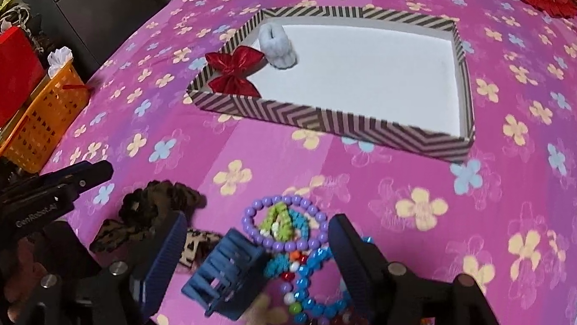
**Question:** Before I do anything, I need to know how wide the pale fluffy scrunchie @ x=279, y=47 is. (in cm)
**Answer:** about 3.9 cm

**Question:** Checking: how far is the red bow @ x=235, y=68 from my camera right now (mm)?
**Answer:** about 341 mm

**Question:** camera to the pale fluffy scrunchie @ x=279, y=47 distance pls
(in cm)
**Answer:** about 31.0 cm

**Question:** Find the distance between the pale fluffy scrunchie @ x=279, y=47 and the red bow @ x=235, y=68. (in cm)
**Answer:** about 6.9 cm

